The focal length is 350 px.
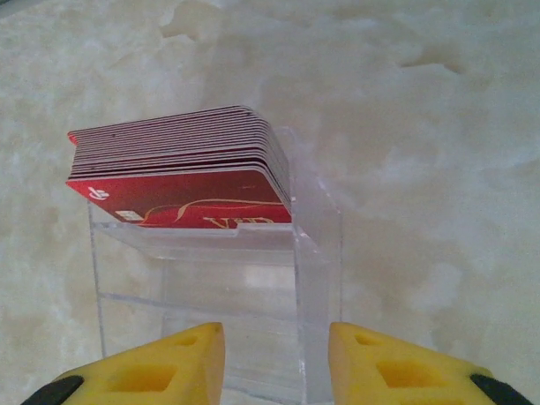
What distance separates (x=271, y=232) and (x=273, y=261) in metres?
0.05

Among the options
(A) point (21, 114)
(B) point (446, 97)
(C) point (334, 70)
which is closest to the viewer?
(B) point (446, 97)

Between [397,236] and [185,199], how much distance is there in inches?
3.83

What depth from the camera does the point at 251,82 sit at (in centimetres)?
20.2

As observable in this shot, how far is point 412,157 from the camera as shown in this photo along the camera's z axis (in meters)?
0.16

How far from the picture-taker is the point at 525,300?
0.14 metres

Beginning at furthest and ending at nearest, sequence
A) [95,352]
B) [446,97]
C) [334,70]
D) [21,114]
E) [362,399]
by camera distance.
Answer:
[21,114] > [95,352] > [334,70] > [446,97] > [362,399]

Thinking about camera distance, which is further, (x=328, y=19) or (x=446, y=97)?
(x=328, y=19)

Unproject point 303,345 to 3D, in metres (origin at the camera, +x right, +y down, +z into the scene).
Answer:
(0.016, 0.071, 0.169)

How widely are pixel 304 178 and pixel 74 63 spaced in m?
0.21

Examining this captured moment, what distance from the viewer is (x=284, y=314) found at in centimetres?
17.9

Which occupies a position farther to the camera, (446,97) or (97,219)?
(97,219)

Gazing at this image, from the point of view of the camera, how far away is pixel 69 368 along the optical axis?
23.9 centimetres

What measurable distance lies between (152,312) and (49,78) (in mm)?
210

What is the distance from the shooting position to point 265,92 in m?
0.20

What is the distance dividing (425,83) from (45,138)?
276 mm

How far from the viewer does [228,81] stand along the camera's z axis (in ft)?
0.68

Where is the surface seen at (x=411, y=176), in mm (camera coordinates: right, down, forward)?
(66, -12, 160)

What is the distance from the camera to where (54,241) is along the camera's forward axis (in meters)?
0.26

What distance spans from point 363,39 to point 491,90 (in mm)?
66

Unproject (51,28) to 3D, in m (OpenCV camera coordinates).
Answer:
(-0.180, -0.143, 0.288)

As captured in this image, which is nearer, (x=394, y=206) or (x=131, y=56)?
(x=394, y=206)

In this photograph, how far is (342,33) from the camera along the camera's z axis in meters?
0.18
